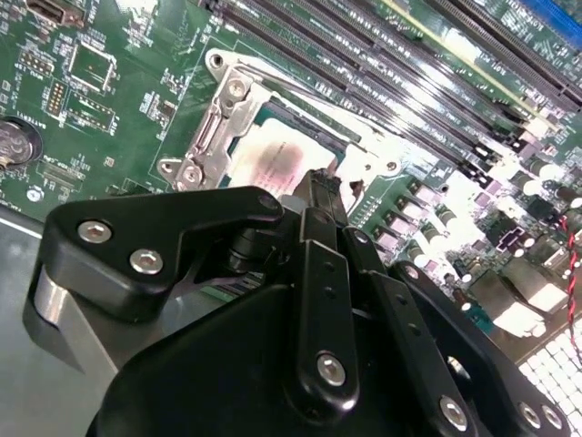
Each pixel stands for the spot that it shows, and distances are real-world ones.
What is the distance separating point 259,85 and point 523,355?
0.647 feet

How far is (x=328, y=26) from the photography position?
0.473ft

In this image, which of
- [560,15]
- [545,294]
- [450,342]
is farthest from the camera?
[545,294]

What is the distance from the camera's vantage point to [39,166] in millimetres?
174

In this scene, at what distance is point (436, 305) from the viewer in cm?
10.6

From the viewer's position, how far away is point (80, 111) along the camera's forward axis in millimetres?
162

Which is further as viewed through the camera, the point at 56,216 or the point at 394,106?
the point at 394,106

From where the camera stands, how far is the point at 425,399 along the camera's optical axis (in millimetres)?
67

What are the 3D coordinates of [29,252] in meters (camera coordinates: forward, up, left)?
(0.174, -0.018, 0.128)

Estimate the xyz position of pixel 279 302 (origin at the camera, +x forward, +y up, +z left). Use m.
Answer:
(0.083, -0.020, 0.002)

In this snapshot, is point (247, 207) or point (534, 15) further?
point (534, 15)

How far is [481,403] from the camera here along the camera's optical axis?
0.086m

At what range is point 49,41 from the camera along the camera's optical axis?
0.485ft

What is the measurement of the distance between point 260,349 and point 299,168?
0.109m

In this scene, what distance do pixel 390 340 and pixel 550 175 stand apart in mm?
149

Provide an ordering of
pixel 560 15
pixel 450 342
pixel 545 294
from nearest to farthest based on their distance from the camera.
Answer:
1. pixel 450 342
2. pixel 560 15
3. pixel 545 294

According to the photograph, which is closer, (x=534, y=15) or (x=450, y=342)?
(x=450, y=342)

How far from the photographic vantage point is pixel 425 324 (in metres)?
0.088

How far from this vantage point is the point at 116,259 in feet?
0.226

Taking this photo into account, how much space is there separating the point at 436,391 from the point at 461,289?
164 millimetres

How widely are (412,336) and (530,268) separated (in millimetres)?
152

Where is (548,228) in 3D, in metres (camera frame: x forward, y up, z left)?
(0.194, -0.006, -0.141)

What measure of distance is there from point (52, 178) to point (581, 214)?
27.0 centimetres
